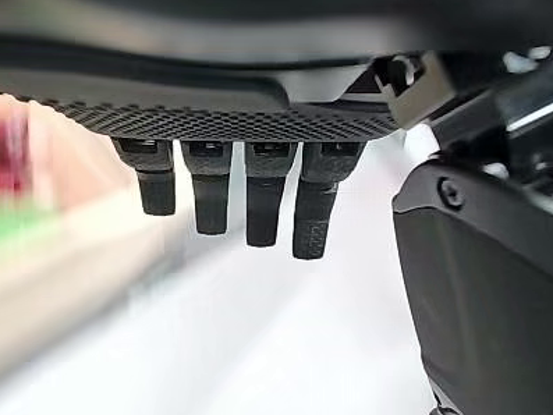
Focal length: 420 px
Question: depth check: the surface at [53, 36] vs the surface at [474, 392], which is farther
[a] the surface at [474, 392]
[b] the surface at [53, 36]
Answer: a

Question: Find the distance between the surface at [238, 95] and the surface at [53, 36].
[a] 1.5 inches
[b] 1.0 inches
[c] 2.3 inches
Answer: b

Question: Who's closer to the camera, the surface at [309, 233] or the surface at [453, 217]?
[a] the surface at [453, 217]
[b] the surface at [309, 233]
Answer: a

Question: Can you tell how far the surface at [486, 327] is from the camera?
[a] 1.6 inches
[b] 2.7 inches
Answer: b

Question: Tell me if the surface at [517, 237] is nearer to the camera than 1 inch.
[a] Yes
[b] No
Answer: b

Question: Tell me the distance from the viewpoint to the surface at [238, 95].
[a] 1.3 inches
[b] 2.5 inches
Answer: b

